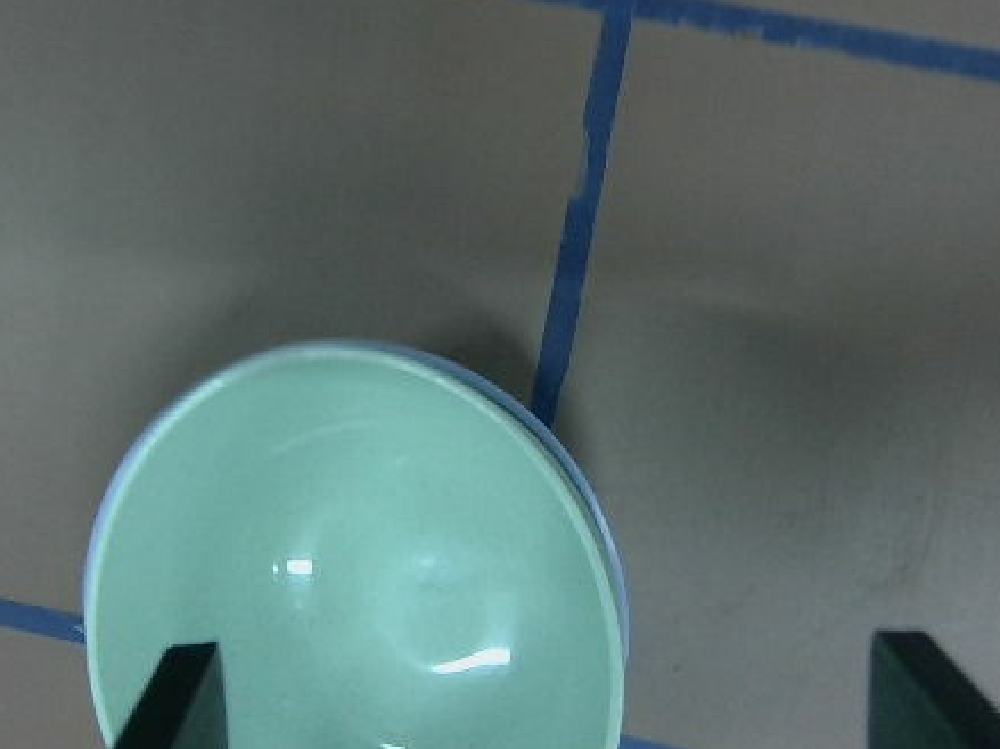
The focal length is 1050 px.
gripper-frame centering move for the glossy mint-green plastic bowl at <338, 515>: Left by 2.1 in, then down by 1.6 in.
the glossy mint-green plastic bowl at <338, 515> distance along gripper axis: 7.4 in.
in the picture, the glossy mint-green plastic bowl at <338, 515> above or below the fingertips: Above.
